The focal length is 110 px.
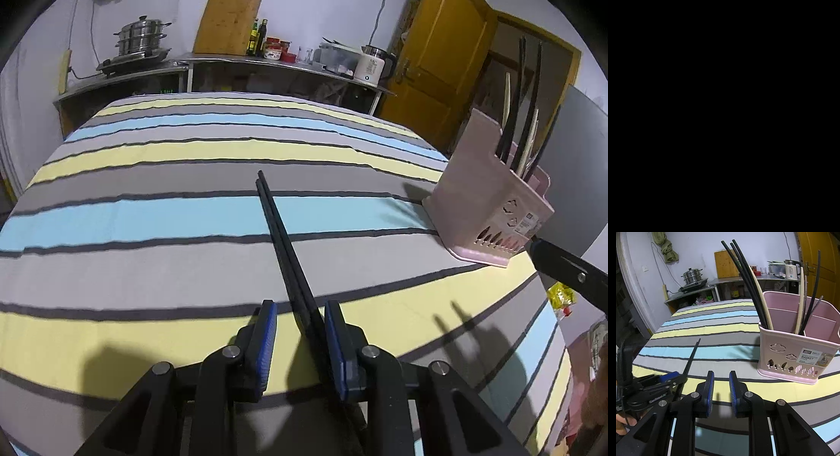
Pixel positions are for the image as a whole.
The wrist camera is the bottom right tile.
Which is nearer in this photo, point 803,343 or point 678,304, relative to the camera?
point 803,343

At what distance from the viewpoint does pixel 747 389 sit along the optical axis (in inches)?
3.46

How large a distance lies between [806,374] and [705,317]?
0.419 m

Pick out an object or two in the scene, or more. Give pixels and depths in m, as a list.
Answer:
- pink utensil basket [799, 359]: 0.142 m

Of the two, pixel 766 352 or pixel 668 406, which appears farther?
pixel 766 352

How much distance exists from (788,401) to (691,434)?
17.9 cm

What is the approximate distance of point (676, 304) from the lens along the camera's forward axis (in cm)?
137.8

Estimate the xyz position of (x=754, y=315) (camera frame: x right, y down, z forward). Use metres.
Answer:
(0.101, -0.110, 0.388)

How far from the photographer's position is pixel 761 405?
0.064 m

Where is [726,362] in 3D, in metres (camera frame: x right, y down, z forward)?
(-0.003, 0.044, 0.245)

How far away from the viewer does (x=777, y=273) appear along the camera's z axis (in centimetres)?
105.3

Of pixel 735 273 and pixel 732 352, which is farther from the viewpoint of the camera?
pixel 735 273

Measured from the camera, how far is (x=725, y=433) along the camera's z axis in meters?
0.129

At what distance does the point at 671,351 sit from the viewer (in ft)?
1.037

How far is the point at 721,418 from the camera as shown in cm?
15.1

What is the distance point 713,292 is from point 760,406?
125.4cm

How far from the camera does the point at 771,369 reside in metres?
0.188

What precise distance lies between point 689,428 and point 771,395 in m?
0.168
